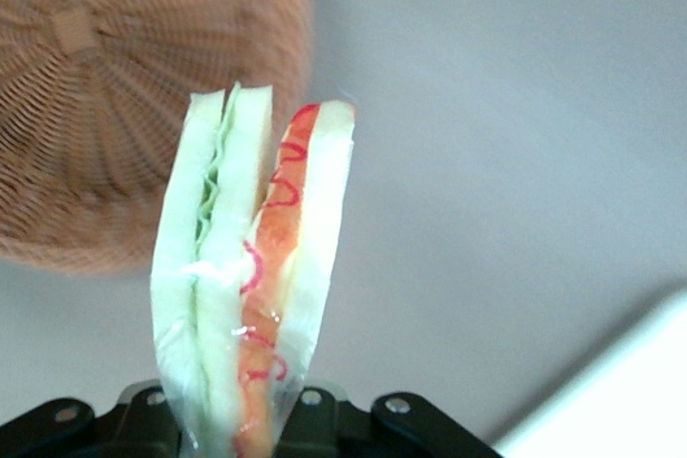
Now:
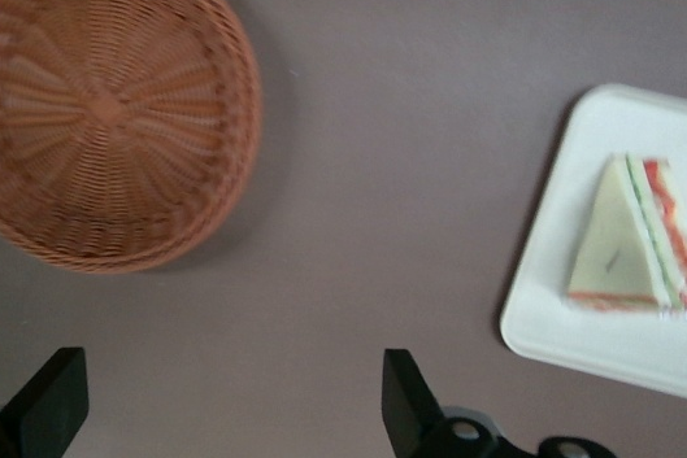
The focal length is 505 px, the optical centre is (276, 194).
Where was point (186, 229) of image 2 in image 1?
[116, 241]
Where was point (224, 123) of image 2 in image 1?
hidden
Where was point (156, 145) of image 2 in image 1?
[122, 109]
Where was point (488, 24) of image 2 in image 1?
[623, 145]
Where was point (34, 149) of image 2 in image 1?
out of view
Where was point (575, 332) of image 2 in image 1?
out of view
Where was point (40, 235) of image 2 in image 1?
out of view
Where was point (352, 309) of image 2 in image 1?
hidden
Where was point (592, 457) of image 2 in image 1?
on the gripper
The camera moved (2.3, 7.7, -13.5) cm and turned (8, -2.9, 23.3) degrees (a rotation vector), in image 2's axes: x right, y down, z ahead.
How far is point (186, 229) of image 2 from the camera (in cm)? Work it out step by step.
Match in image 1: (116, 241)
Lens distortion: small
With the camera's turn undone = (116, 241) rotated by (-8, 2.9, -23.3) degrees = (185, 367)
Disparity in y = 367 - 229 = 138 px
Pixels from centre = 367 - 194 = 173 px
Depth = (focal length · move down - pixels from centre · move ahead) / disparity = (505 · 7.7 - 173 · (-13.5)) / 138 = (3888.5 - (-2335.5)) / 138 = 6224 / 138 = 45.1 cm
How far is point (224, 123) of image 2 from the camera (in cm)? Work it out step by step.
Match in image 1: hidden, so can't triangulate
Depth ≈ 46.1 cm
